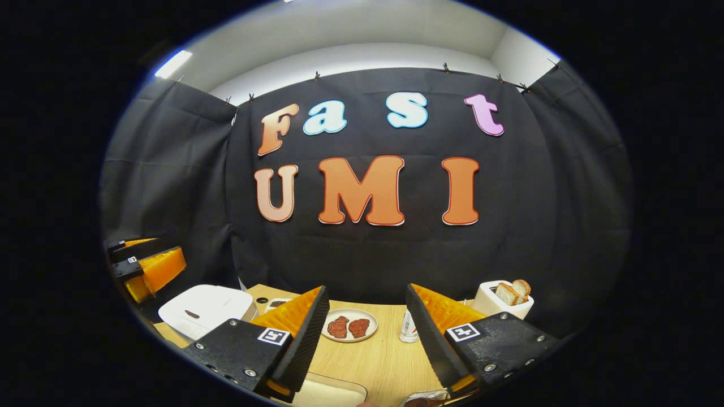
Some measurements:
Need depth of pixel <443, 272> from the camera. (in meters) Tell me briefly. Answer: In this image, the depth of pixel <443, 272> is roughly 0.701 m.
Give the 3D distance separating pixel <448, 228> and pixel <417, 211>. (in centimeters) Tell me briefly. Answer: The actual distance between pixel <448, 228> and pixel <417, 211> is close to 16.2 cm.
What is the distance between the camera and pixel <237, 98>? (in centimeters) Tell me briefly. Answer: Pixel <237, 98> is at a depth of 81.4 cm.
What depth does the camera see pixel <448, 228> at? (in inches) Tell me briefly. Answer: Seen from the camera, pixel <448, 228> lies at a depth of 27.4 in.
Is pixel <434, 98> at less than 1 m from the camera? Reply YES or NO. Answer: YES
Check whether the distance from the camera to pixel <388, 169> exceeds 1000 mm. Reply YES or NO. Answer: NO
